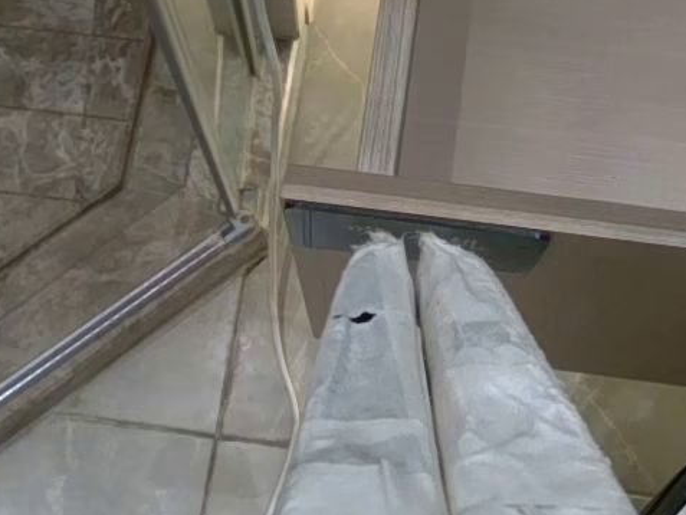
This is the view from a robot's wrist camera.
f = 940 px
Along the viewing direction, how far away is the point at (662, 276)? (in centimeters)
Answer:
approx. 33.0 centimeters
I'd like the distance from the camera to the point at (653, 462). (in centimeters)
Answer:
approx. 70.3 centimeters
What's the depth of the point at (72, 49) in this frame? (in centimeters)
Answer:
approx. 81.1 centimeters
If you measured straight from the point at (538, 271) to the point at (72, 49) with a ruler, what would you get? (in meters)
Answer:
approx. 0.591 meters
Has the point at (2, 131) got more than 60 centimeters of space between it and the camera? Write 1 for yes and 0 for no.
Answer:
1
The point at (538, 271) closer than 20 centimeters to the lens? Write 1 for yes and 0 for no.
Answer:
0
